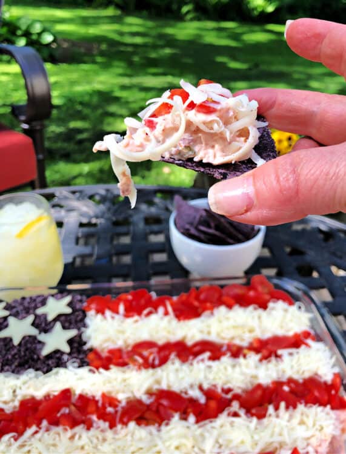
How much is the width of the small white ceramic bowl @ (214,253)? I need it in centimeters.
Close to 9.0 cm.
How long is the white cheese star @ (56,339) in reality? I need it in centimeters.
It comes to about 3.8 cm.
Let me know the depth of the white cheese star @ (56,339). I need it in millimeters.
Maybe 693 mm.
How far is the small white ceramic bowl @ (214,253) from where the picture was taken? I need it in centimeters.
About 76.1 cm.
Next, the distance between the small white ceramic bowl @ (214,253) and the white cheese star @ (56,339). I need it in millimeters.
They're about 185 mm apart.
